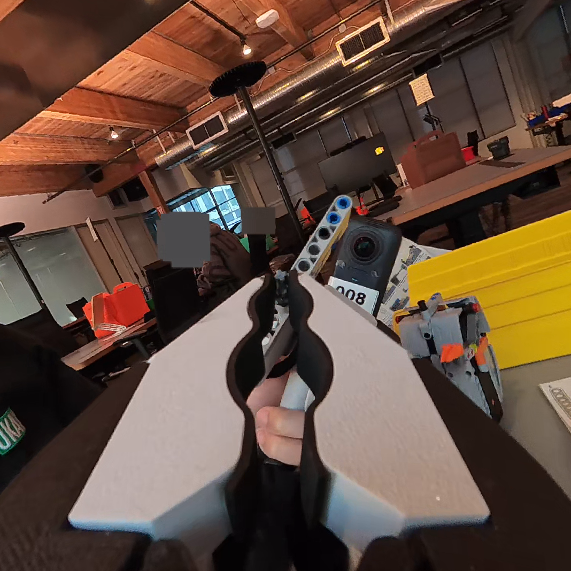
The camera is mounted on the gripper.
Q1. Can you tell how far pixel (511, 549) is from the camera?
(1) 0.257 meters
(2) 0.058 meters
(3) 0.122 meters
(4) 0.027 meters
A1. 2

Q2. closest to cam between pixel (435, 333) and pixel (456, 538)?
(1) pixel (435, 333)
(2) pixel (456, 538)
A2. 2

Q3. Given 0.3 meters, is pixel (498, 415) nearer the camera than that?
(1) Yes
(2) No
A3. 2

Q4. Estimate the distance between the camera and pixel (361, 396).
(1) 0.048 meters
(2) 0.084 meters
A4. 2

Q5. the depth at pixel (235, 487)?
(1) 0.032 meters
(2) 0.068 meters
A5. 2

Q6. How far back from the lens is pixel (313, 202)?
(1) 6.852 meters
(2) 10.124 meters
(3) 4.638 meters
A6. 3

Q7. Taking depth into account, what's the distance between pixel (313, 202) and pixel (235, 487)?
(1) 4.666 meters
(2) 7.860 meters
A7. 1

Q8. Using depth, how far is pixel (511, 549) from pixel (435, 333)?
(1) 0.685 meters
(2) 0.327 meters
A8. 2

